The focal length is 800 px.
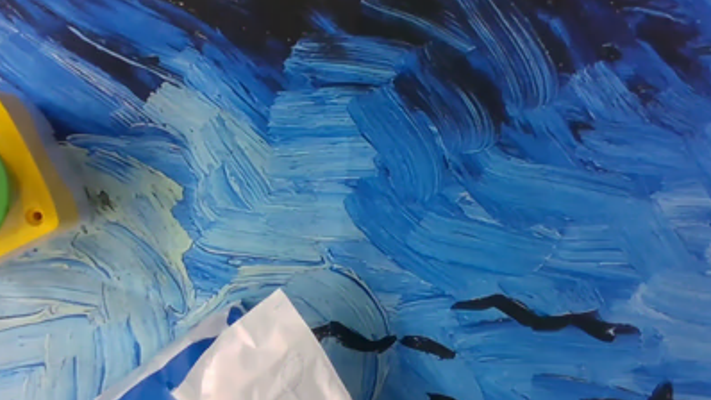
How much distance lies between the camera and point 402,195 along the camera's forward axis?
16.56 inches

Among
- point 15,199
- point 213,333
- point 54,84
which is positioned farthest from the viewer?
point 54,84

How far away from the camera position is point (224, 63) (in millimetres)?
414

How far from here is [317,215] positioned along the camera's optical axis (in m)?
0.418

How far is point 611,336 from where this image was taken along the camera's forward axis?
1.409 ft

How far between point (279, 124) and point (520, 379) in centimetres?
18.3

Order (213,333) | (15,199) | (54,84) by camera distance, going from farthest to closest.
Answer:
(54,84), (213,333), (15,199)

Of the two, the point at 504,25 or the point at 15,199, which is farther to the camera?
the point at 504,25

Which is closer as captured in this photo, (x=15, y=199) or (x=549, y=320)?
(x=15, y=199)

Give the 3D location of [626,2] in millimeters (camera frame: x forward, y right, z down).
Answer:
(429, 141, -103)

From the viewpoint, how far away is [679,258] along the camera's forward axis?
43.2 cm

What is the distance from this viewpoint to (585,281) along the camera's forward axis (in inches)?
16.85

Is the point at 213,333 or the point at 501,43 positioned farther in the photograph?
the point at 501,43

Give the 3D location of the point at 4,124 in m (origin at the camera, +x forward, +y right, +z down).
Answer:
(0.344, -0.152, -0.033)

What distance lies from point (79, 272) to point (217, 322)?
0.082m

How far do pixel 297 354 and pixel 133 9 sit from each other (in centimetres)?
19.5

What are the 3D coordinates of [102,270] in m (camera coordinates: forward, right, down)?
(0.410, -0.130, 0.036)

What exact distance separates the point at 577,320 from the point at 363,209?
0.413 feet

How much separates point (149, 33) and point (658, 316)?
30.3cm

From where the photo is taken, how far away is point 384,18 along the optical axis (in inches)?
16.52

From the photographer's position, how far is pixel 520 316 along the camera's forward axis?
42.6 centimetres

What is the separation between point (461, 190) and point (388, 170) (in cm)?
3.9

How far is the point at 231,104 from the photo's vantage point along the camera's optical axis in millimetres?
414
